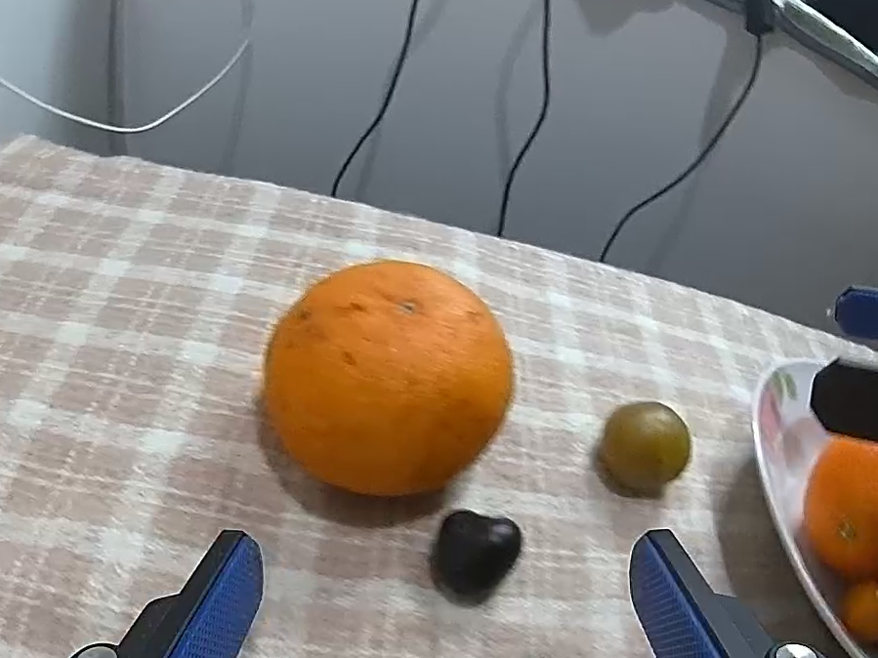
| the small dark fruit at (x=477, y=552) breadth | 2 cm. |
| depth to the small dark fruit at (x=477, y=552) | 16 cm. |
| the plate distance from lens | 23 cm. |
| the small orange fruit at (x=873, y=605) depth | 16 cm. |
